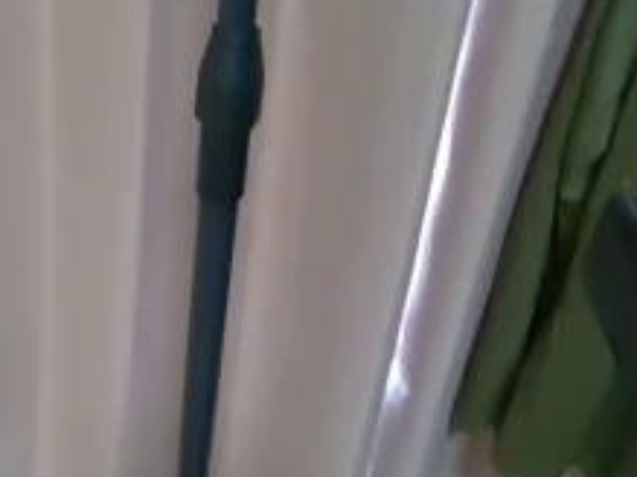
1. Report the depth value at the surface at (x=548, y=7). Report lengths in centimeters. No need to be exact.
65 centimeters
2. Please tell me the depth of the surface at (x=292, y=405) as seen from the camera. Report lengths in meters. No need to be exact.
0.88 meters
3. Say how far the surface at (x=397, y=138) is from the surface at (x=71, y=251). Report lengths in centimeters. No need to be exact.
29 centimeters
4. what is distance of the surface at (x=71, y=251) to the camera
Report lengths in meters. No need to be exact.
0.80 meters
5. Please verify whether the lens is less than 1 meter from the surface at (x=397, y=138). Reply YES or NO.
YES
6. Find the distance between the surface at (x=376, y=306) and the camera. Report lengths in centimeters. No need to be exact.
80 centimeters
